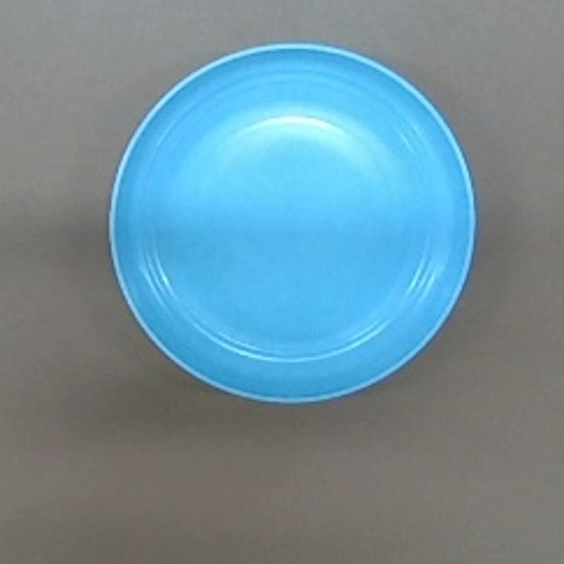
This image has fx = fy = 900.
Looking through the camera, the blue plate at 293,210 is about 0.504 meters away.
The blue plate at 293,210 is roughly 0.196 meters across.
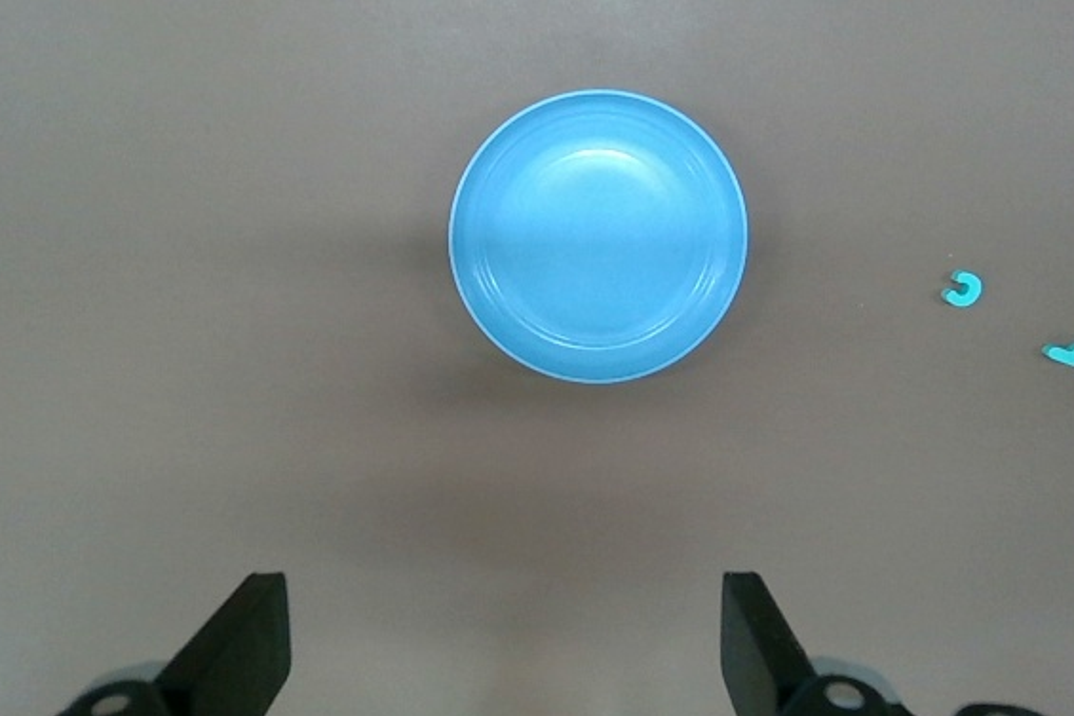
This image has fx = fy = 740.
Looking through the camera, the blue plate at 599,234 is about 0.506 meters away.
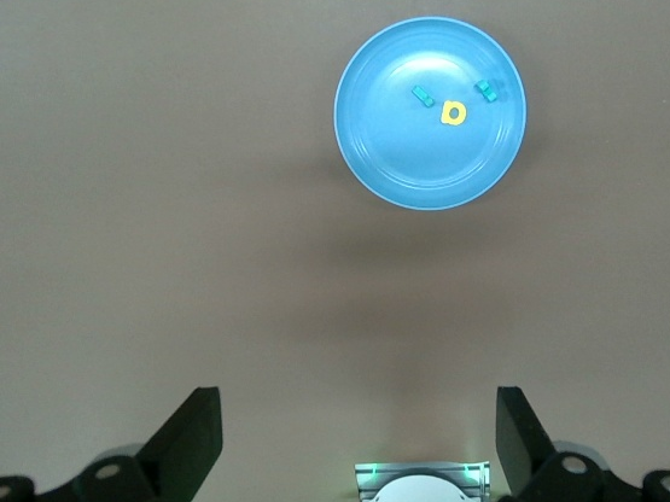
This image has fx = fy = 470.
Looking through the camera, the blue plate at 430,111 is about 0.498 meters away.
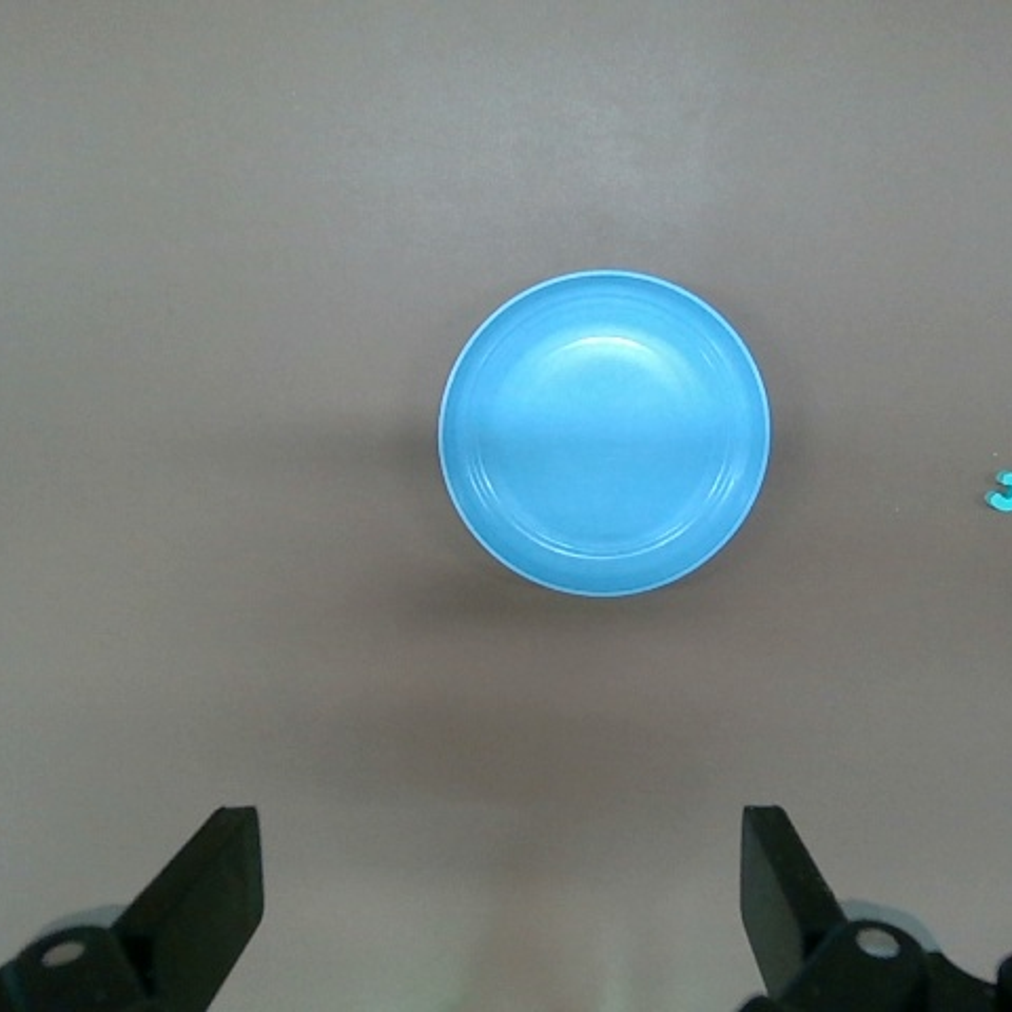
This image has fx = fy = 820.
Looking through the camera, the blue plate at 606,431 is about 0.506 meters away.
